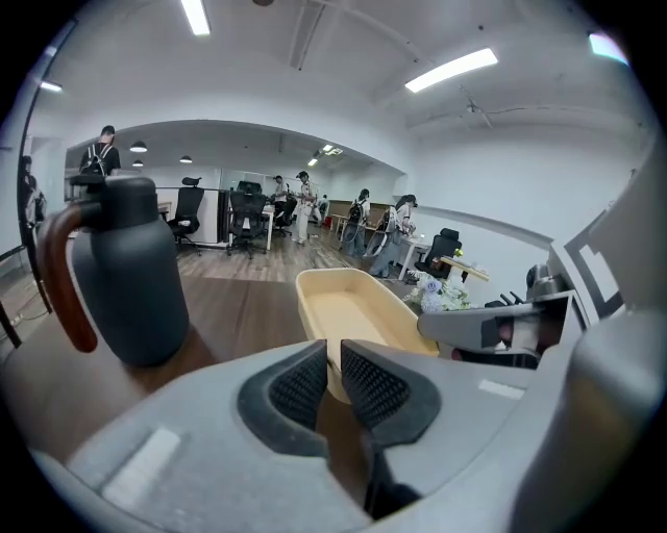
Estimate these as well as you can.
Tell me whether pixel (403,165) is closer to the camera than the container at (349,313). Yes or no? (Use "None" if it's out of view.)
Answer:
no
